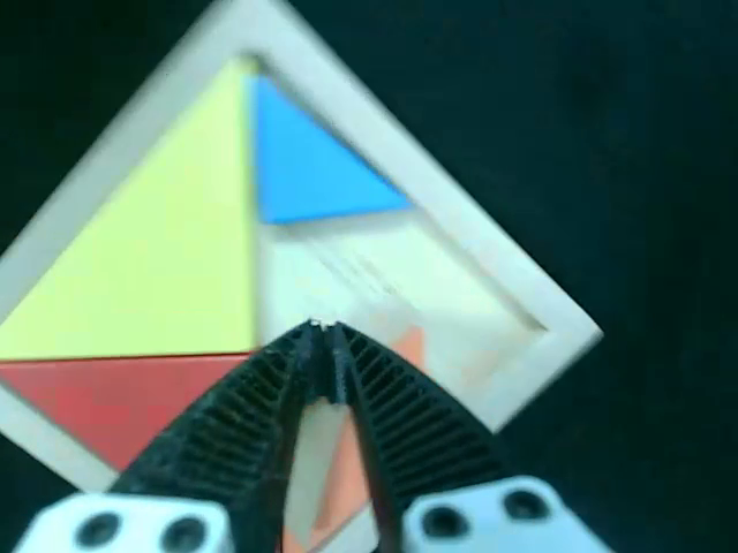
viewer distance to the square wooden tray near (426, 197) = 133 millimeters
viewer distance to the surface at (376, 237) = 135 millimeters
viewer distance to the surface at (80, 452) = 138 millimeters
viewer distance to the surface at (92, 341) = 134 millimeters
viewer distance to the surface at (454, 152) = 133 millimeters
